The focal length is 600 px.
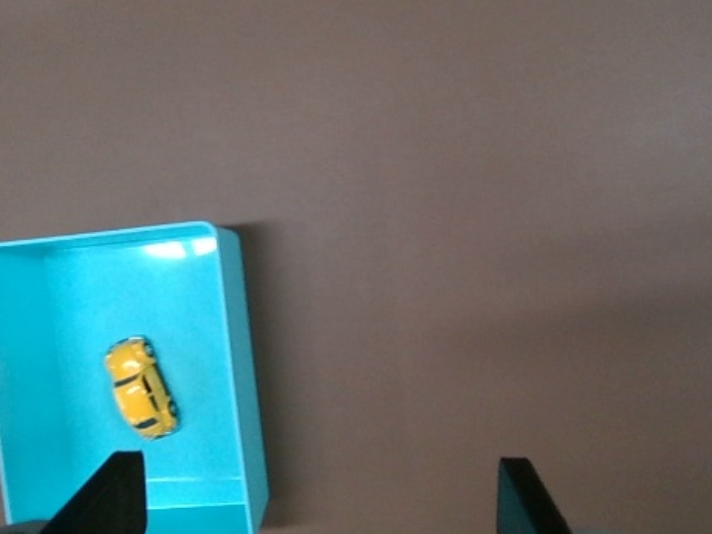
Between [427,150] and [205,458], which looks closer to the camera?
[427,150]

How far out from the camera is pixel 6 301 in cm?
60.2

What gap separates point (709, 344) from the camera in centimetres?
60.6

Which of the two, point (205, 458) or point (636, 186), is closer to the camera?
point (636, 186)

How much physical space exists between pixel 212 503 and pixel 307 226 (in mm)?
324

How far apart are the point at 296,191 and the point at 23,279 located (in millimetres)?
302

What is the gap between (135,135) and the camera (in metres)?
0.65

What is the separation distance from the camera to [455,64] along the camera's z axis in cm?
61.1

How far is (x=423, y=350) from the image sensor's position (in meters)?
0.63

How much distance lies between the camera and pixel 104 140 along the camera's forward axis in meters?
0.65

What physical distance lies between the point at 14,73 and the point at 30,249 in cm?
20.2

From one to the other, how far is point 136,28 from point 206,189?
187 mm

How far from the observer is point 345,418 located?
645 mm

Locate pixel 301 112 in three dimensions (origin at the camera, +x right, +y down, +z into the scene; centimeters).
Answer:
(-5.8, -16.2, 62.8)

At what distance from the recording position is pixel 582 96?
0.60 m

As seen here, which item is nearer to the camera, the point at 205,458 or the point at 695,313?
the point at 695,313

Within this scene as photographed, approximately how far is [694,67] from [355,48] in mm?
340

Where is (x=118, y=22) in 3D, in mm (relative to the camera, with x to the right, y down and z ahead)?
(-254, -262, 639)

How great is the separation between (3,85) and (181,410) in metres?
0.41

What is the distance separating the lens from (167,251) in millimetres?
652

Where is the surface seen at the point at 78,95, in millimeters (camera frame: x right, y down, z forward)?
(-301, -186, 648)
